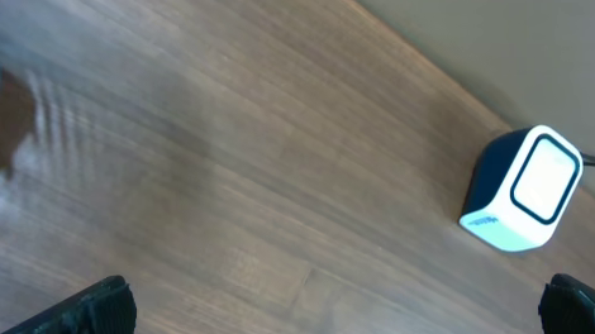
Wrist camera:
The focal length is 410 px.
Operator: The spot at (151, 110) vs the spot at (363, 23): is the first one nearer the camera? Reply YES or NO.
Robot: YES
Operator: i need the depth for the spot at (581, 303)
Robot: Approx. 0.076 m
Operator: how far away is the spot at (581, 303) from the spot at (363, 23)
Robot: Approx. 0.432 m
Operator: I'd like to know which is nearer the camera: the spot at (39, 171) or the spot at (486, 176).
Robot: The spot at (39, 171)
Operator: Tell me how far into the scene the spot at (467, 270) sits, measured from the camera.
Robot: Approx. 0.442 m
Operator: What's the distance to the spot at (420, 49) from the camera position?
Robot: Approx. 0.485 m
